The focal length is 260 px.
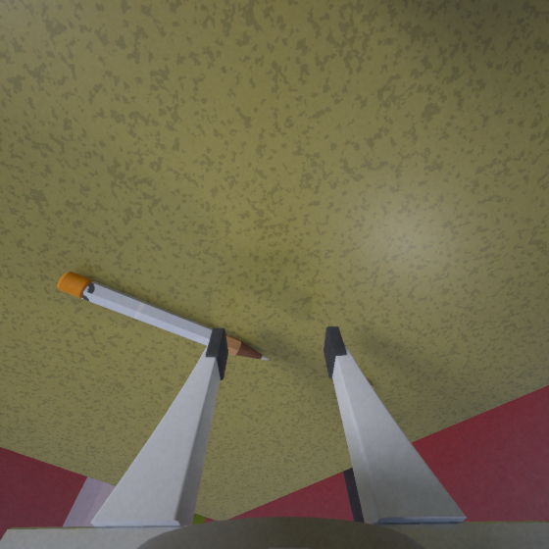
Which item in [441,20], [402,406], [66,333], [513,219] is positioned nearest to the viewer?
[441,20]

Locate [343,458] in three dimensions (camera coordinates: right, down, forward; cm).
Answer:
(5.7, 15.1, 21.2)

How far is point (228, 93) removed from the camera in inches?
3.41

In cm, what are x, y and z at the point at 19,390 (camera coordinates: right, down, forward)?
(-15.8, 7.2, 16.0)

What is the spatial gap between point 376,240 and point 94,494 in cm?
148.3

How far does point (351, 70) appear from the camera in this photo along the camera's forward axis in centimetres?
8.4

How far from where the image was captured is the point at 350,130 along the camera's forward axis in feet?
0.305

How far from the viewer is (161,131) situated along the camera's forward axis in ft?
0.301

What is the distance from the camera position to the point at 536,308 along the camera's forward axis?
0.449ft

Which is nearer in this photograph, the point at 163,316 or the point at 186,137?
the point at 186,137

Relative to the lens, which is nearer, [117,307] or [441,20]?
[441,20]

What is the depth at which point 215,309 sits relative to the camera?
0.132 metres

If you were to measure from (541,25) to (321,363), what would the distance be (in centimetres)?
15.9

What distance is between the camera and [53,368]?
0.151 meters

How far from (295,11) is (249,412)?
20.1 cm

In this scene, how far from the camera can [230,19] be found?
7.7cm

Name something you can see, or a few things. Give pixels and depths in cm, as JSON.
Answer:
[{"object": "pencil", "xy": [147, 313], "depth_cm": 12.2}]

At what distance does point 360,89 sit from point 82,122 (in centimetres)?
9.6
